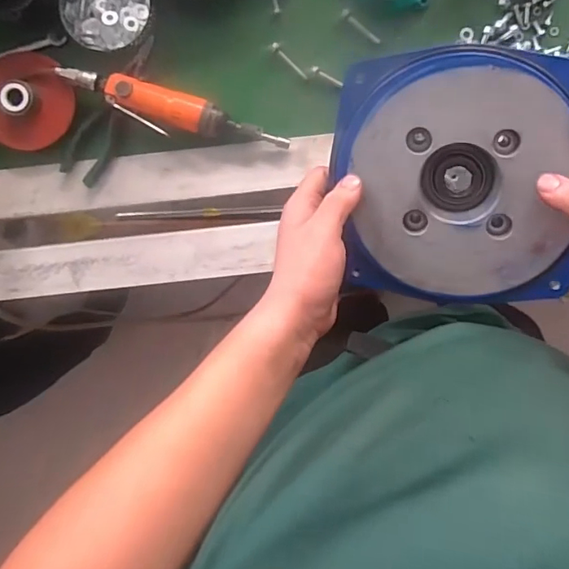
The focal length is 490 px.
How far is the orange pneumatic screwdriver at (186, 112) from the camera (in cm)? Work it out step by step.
Edges: (57, 76), (290, 146)
Physical size parallel to the image plane ≈ 28.5 cm
Apparent size = √((290 - 57)² + (146 - 76)²) = 243 px
Depth = focal length × physical size / apparent size = 490 × 28.5 / 243 = 57.5 cm
